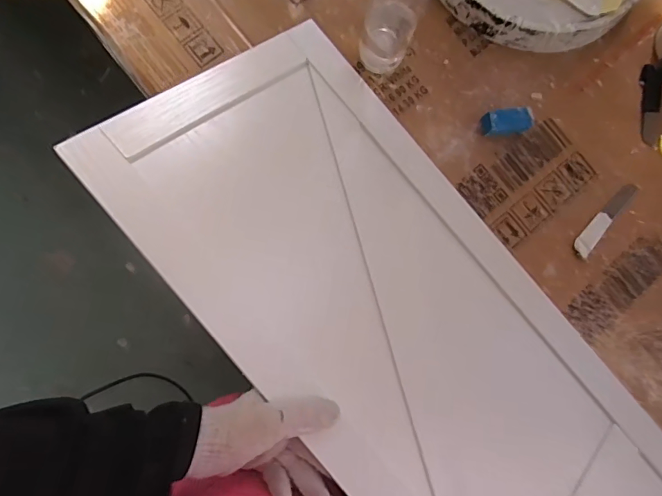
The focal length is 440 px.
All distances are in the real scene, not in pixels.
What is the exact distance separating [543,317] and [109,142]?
1.552ft

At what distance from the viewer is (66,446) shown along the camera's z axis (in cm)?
30.5

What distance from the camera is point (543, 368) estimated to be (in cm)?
47.6

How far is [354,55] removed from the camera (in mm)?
519

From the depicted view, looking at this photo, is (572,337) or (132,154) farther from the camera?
(572,337)

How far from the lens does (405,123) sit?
0.519 meters

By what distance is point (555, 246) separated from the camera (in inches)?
20.50

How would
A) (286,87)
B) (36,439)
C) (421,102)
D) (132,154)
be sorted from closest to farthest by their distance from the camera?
1. (36,439)
2. (132,154)
3. (286,87)
4. (421,102)

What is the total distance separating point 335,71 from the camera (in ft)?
1.627

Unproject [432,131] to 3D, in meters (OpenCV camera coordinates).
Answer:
(0.121, -0.138, 0.521)

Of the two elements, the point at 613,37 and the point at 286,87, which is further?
the point at 613,37

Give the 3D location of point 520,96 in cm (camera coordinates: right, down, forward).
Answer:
(23.3, -18.6, 53.5)

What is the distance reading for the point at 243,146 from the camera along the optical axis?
17.91 inches

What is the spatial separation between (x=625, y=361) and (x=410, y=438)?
0.299 meters

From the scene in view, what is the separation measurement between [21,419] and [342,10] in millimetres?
503

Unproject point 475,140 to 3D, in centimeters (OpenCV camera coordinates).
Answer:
(17.4, -12.8, 52.2)

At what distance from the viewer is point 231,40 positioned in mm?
511

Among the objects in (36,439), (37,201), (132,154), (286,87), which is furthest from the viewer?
(37,201)

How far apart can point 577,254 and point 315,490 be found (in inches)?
15.52

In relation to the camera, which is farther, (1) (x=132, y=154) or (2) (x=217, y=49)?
(2) (x=217, y=49)

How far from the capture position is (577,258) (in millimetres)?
517

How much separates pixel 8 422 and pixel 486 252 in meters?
0.439

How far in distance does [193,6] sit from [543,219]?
47.3cm
